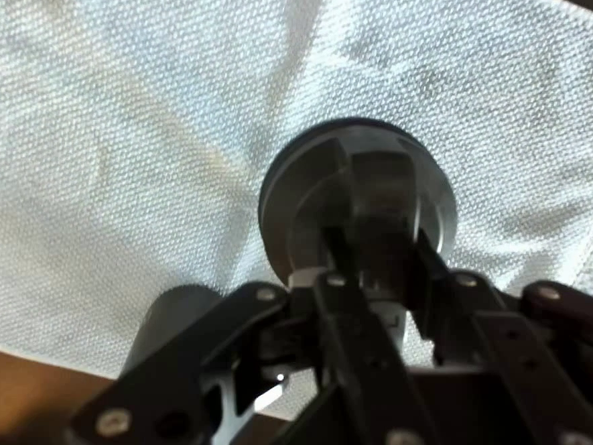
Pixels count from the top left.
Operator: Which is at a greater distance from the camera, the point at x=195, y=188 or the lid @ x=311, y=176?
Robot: The point at x=195, y=188, by depth.
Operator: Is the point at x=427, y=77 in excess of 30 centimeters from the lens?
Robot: yes
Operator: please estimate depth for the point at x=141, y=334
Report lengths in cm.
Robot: Depth: 38.6 centimeters.
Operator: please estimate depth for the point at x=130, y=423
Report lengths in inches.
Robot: Approximately 3.2 inches.
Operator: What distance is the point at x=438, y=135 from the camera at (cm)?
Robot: Somewhere near 37.8 centimeters.
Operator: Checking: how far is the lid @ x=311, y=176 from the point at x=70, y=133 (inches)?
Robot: That's roughly 10.4 inches.
